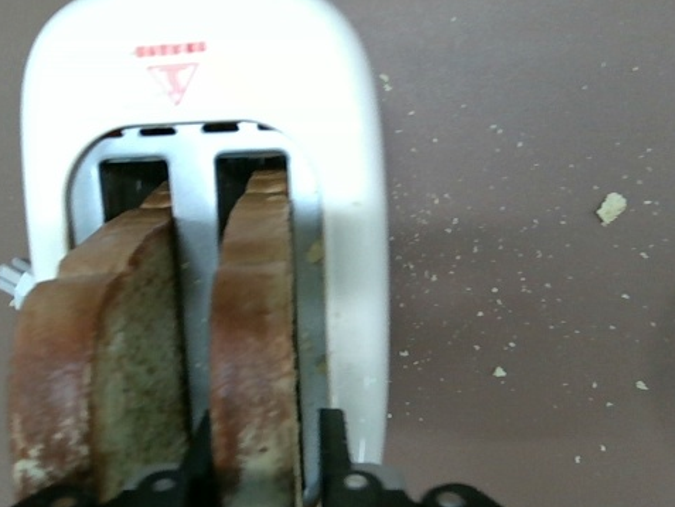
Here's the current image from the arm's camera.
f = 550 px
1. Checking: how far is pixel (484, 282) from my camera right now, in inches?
13.9 in
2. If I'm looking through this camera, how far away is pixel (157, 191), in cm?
20.3 cm
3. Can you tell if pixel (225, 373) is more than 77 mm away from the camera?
Yes
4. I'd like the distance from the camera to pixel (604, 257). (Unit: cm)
34.7 cm
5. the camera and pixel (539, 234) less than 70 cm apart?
Yes
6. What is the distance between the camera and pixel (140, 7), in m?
0.172 m
